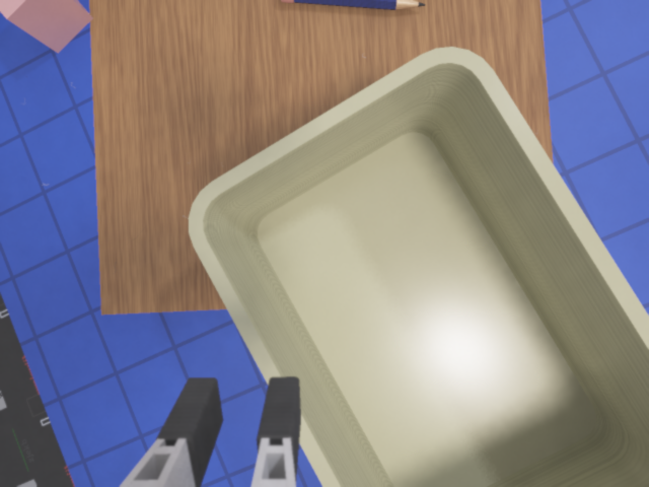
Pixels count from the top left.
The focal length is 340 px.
(1) From where this photo was taken, how far away is the bin at x=432, y=292, in inches? Leave out the unit.
Solution: 8.6
(2) Estimate depth: the surface at x=24, y=80. [inches] Leave out the unit.
Solution: 10.0
(3) Of the two, the surface at x=365, y=259 and the surface at x=357, y=98, which is closest to the camera?
Solution: surface at x=357, y=98
(4) Is the separation between the surface at x=629, y=213 and the camera under 5 inches?
Solution: no
(5) How far off is the surface at x=569, y=317 from whoever took this picture, in inches? Leave out the unit.
Solution: 6.9
(6) Give me the depth of the surface at x=639, y=61. [inches] Leave out the unit.
Solution: 8.4
(7) Is it more than 20 inches from the camera to the surface at x=275, y=284?
Solution: no
